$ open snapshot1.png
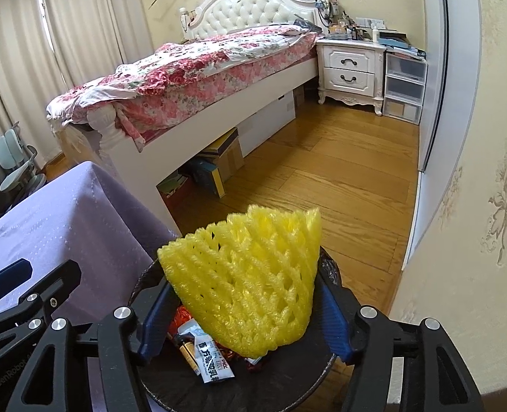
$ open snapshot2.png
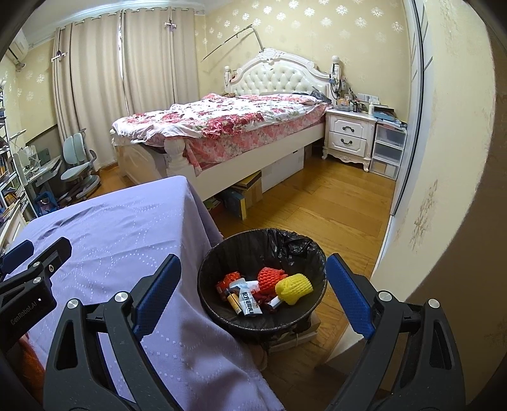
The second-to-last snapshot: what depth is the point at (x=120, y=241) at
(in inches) roughly 12.0 inches
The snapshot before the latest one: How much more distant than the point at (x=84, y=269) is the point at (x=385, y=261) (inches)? roughly 20.9 inches
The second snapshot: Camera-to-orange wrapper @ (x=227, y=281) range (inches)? roughly 17.1 inches
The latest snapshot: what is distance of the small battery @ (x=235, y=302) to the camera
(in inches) roughly 15.1 inches
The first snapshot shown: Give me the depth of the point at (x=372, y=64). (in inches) roughly 50.8 inches
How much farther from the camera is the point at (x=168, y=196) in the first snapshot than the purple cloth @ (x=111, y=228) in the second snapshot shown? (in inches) 27.2 inches
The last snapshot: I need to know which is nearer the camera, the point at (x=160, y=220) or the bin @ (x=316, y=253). the point at (x=160, y=220)
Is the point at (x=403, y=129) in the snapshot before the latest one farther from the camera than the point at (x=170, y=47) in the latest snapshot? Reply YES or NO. NO
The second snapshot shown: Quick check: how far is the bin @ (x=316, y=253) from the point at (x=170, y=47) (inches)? roughly 141.6 inches
